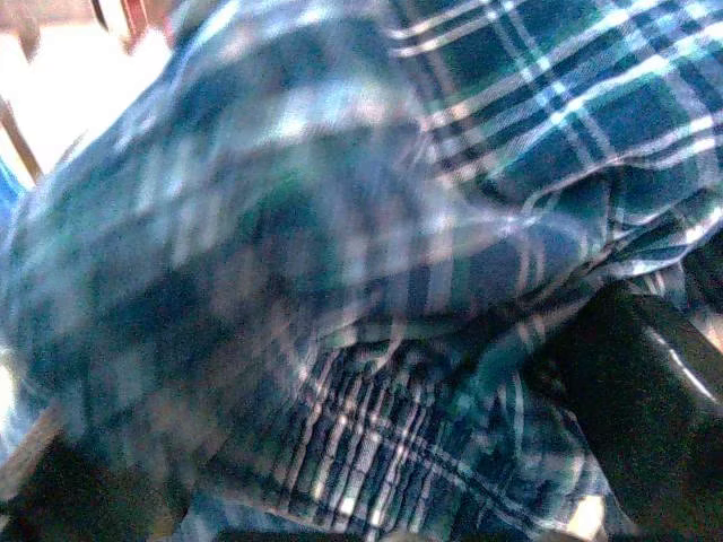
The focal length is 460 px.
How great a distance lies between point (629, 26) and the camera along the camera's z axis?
0.072 metres

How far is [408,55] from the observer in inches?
2.90

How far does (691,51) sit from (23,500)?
11.1 centimetres

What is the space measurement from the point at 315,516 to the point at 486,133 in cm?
7.6

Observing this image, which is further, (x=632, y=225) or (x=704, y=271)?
(x=704, y=271)

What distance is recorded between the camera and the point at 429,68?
75 mm

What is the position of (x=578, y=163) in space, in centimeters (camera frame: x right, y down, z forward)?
(3.3, -1.6, 7.0)

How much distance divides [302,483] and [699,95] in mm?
95

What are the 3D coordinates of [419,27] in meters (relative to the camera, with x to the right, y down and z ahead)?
(0.010, -0.040, 0.077)

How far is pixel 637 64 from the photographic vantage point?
2.78 inches

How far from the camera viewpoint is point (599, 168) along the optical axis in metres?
0.071

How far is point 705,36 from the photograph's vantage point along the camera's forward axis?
0.231ft

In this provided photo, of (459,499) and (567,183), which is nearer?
(567,183)

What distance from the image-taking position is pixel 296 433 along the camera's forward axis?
0.292 ft

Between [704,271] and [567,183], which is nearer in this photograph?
[567,183]

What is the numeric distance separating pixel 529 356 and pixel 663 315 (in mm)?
23

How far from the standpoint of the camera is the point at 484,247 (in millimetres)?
65

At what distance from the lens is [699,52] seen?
0.070m

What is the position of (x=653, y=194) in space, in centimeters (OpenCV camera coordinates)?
(4.7, -1.1, 7.3)
